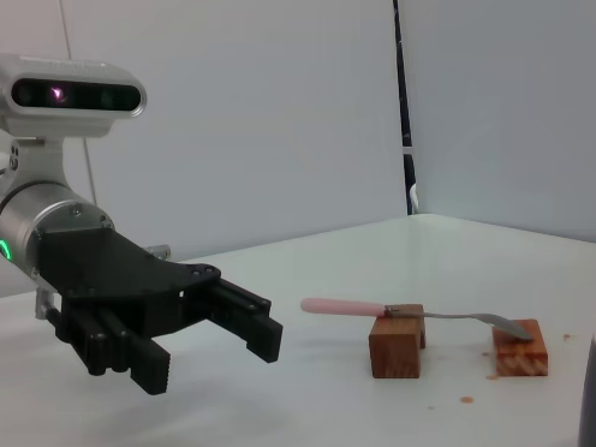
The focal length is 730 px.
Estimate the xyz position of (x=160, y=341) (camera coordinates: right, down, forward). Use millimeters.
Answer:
(-109, 94, 576)

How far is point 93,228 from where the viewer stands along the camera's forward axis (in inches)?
16.61

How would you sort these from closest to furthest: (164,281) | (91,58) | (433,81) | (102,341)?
(102,341)
(164,281)
(91,58)
(433,81)

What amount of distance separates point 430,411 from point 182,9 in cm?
58.4

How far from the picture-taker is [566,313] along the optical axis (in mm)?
550

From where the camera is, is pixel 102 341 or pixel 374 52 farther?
pixel 374 52

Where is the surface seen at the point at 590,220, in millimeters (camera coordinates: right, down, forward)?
(294, -3, 741)

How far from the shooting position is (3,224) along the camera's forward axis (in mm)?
418

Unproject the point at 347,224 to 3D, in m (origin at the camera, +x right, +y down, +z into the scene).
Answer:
(0.066, 0.001, 0.957)

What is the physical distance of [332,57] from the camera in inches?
35.86

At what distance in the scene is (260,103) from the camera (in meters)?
0.884

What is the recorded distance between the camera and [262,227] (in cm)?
91.1

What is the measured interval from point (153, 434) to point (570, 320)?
30.7 cm

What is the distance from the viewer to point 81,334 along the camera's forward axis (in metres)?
0.339

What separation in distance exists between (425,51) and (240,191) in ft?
0.948

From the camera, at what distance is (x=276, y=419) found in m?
0.418

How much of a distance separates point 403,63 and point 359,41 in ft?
0.235

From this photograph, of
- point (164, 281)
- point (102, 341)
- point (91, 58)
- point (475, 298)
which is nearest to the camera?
point (102, 341)

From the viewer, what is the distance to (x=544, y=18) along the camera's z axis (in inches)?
28.99

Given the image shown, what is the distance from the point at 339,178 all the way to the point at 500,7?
0.283 m

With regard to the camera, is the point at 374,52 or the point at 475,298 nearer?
the point at 475,298

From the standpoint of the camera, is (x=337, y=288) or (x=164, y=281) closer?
(x=164, y=281)

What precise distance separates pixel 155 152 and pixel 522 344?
20.58 inches
